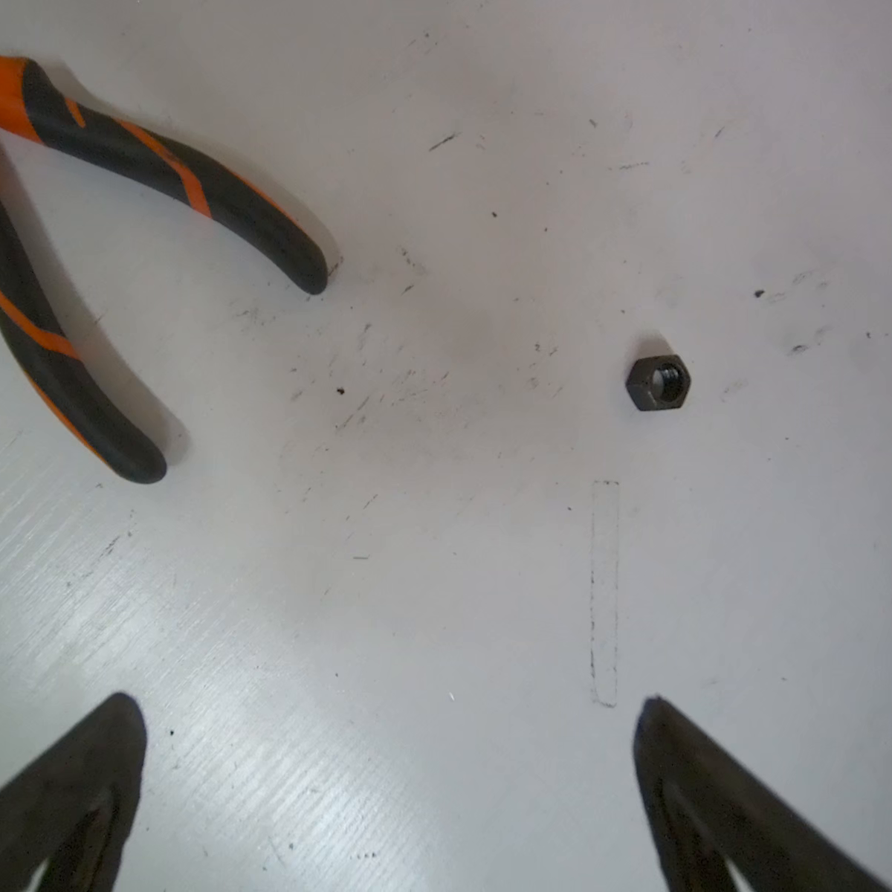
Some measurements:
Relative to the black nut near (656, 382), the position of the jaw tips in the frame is lower.
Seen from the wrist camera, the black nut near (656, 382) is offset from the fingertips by 0.113 meters to the right.
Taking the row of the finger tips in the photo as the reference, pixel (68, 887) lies below it.
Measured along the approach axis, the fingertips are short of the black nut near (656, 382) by 0.133 meters.
